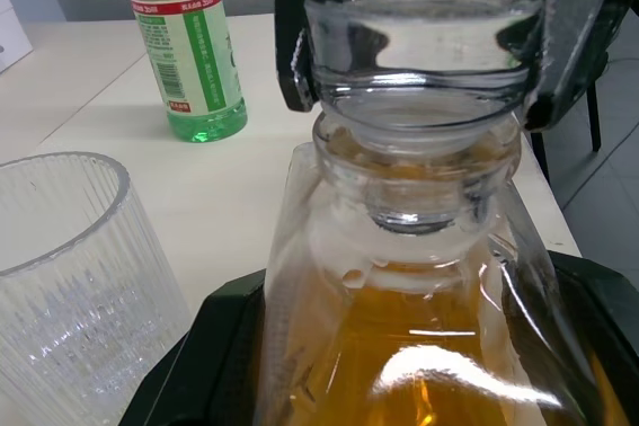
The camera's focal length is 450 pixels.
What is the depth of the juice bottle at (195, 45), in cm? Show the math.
Real size ≈ 6.1 cm
Endpoints: (148, 55), (230, 38)
Apparent size = sqrt((230 - 148)^2 + (55 - 38)^2) = 84 px
Depth = focal length * real size / apparent size = 450 * 6.1 / 84 = 32.7 cm
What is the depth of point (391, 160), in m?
0.069
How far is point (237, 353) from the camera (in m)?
0.066
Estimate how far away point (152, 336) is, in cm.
16.3
